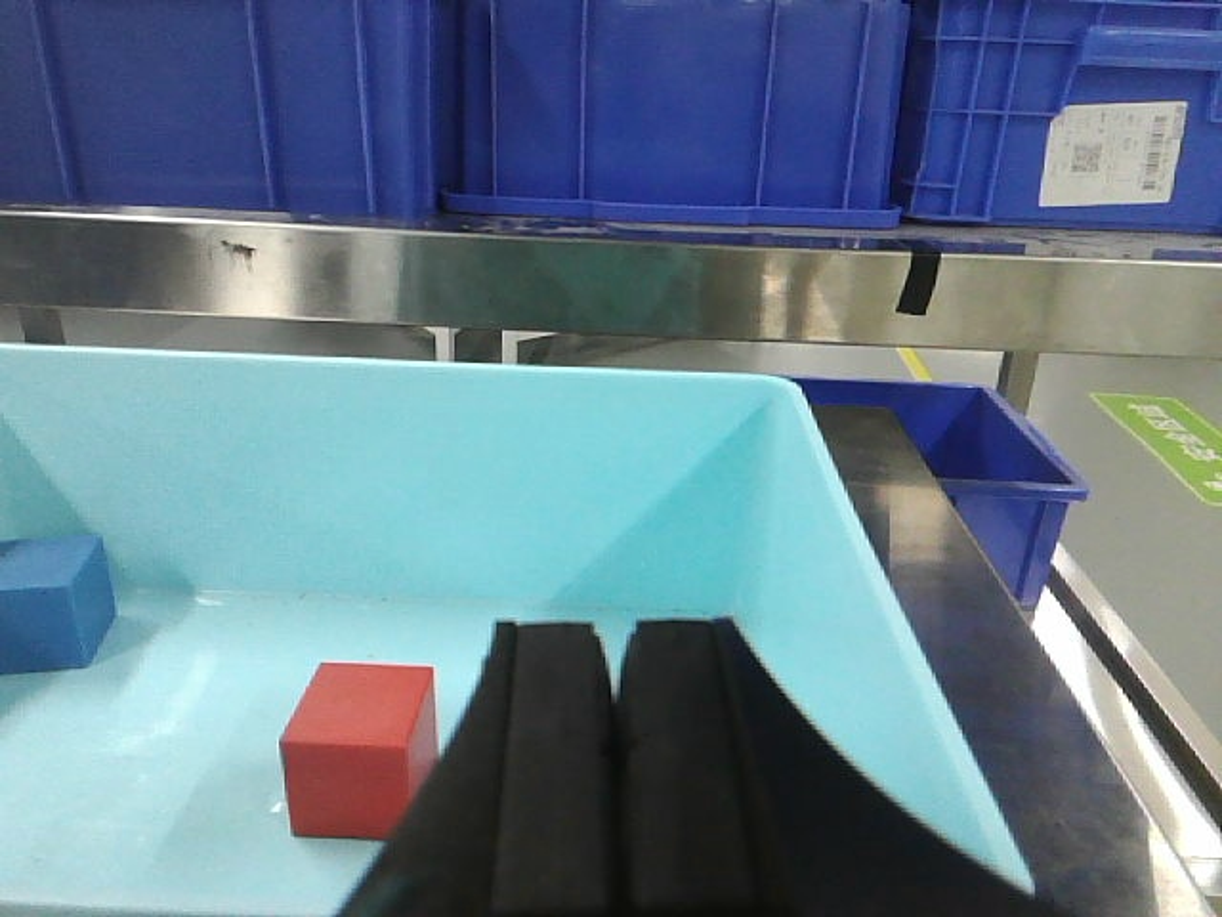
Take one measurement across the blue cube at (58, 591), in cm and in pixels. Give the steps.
Physical size ≈ 4.7 cm
Endpoints: (58, 537), (58, 669)
Apparent size = 669 - 537 = 132 px
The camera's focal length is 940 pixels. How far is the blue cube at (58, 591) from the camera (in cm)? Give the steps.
Distance from the camera = focal length × physical size / apparent size = 940 × 4.7 / 132 = 33.5 cm
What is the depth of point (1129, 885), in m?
0.272
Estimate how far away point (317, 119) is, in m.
0.601
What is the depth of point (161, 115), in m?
0.605
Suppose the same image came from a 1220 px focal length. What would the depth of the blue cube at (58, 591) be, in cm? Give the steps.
Distance from the camera = focal length × physical size / apparent size = 1220 × 4.7 / 132 = 43.4 cm
